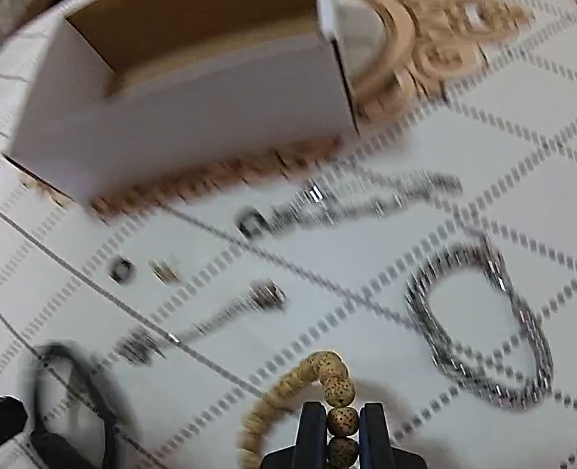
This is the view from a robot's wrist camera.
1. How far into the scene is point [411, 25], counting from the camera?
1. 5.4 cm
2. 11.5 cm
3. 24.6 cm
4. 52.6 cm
3
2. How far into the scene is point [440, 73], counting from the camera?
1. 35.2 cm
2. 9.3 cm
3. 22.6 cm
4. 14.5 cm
3
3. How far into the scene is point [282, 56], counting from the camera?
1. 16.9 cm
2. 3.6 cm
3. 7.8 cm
1
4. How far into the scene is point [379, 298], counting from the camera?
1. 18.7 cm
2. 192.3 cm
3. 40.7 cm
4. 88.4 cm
1
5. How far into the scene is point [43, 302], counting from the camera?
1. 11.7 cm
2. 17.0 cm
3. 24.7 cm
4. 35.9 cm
3
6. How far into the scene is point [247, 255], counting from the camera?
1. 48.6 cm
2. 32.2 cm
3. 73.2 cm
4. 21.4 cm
4
